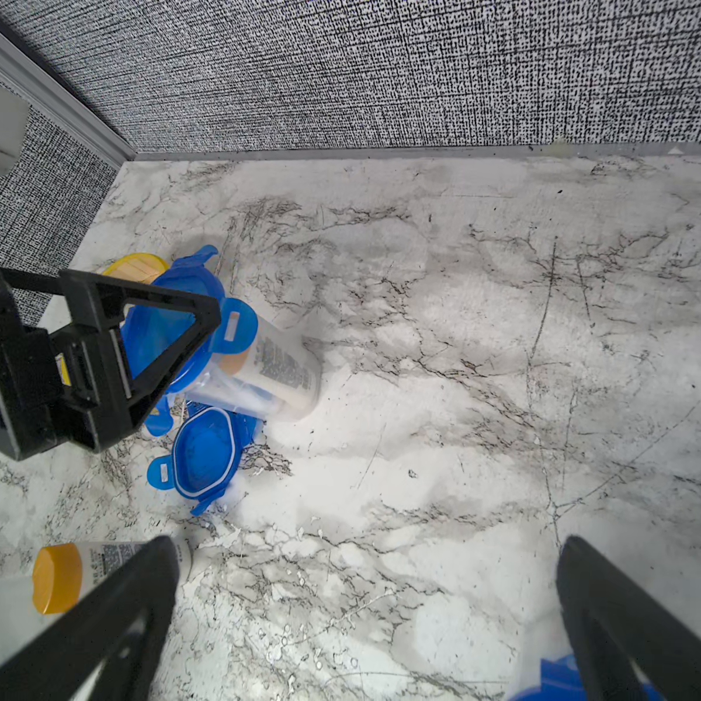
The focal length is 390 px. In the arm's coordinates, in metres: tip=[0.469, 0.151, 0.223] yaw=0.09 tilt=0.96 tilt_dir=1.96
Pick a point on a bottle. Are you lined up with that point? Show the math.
Bottle: at (73, 565)
Going straight down, the gripper lands at: (487, 547)
Offset right in the image ≈ -0.271 m
Offset up in the image ≈ -0.015 m
Image right, in the arm's axes = (cos(yaw), sin(yaw)) = (cos(0.09), sin(0.09)) = (0.996, 0.090)
Image up, in the arm's axes = (-sin(yaw), cos(yaw)) = (-0.090, 0.996)
Move = offset right * image right + offset up * image up = -0.271 * (0.996, 0.090) + (-0.015) * (-0.090, 0.996) = (-0.269, -0.039) m
Goal = tip + move = (0.469, 0.151) + (-0.269, -0.039) = (0.200, 0.112) m
Length of the move = sqrt((-0.269)^2 + (-0.039)^2) = 0.272 m
Lined up (within 0.02 m)? 0.272 >= 0.02, so no
